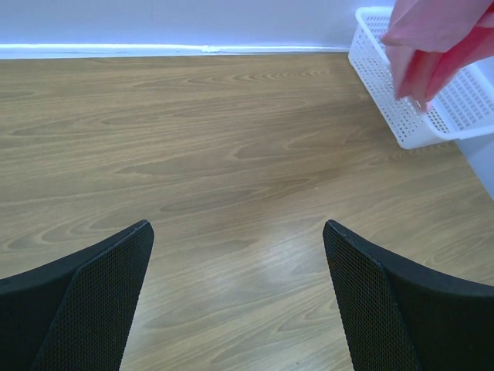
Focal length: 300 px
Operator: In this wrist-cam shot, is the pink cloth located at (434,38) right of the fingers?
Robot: yes
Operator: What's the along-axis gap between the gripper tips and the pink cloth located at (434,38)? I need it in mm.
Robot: Roughly 189 millimetres.
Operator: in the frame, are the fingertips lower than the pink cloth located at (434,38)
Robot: Yes.
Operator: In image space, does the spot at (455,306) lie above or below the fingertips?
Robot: Below.
